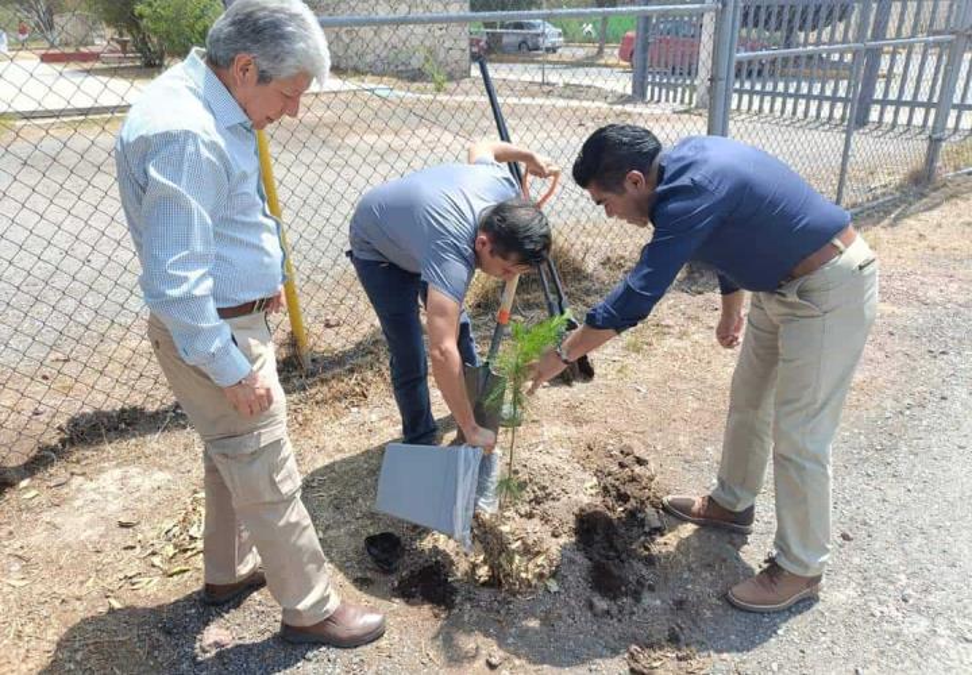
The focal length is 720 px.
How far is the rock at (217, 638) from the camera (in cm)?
236.1
